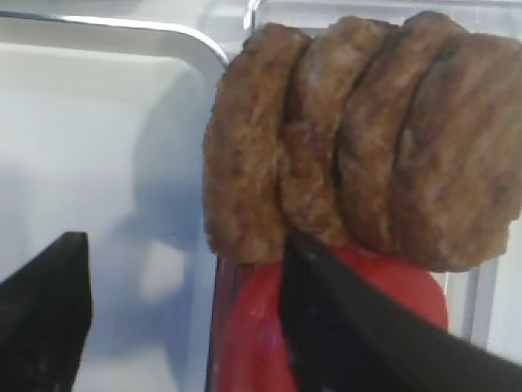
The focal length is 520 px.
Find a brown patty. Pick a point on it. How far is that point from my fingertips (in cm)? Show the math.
Where the fingertips would meet: at (187, 271), depth ~ 12.2 cm
Brown patty: at (457, 180), depth ~ 16.9 cm
Ahead = object depth - fingertip depth = 16.9 - 12.2 = 4.7 cm
Right of the fingertips ~ 8.8 cm
Down from the fingertips ~ -2.0 cm
Total distance = sqrt(ahead**2 + right**2 + down**2) = sqrt(4.7**2 + 8.8**2 + (-2.0)**2) = 10.2 cm
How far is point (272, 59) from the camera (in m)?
0.159
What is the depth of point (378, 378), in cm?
6.7
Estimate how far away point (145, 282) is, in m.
0.241
